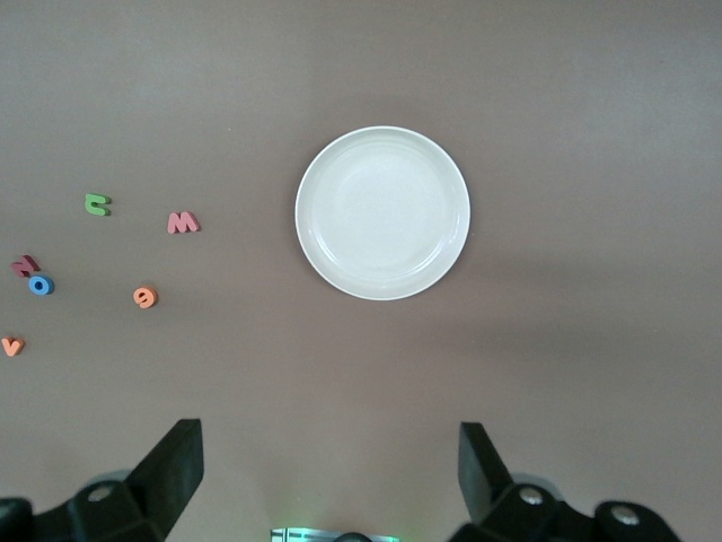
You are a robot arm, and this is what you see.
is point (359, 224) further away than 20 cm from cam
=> yes
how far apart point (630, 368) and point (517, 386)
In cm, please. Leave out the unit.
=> 14.6
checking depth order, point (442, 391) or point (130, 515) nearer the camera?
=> point (130, 515)
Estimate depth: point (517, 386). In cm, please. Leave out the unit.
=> 57.5
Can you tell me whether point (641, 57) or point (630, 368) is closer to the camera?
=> point (641, 57)
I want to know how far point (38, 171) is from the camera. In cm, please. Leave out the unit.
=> 51.6
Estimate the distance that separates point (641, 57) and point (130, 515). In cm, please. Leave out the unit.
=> 58.7
